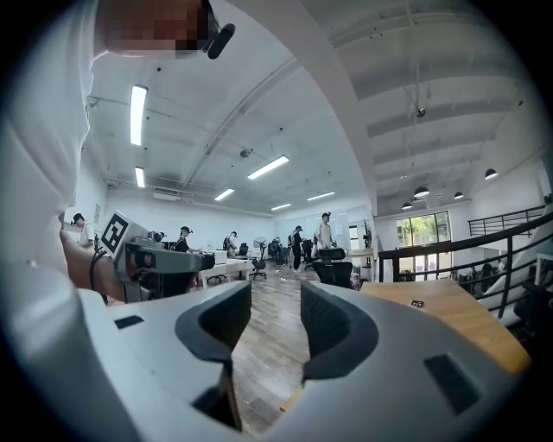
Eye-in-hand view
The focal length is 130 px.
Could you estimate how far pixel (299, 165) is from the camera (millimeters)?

About 4113 millimeters.

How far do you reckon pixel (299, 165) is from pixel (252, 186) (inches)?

About 85.5 inches.

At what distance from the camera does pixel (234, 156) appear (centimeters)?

About 341.4 centimeters.

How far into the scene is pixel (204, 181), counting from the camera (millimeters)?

About 4569 millimeters.

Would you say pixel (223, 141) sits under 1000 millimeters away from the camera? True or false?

False.

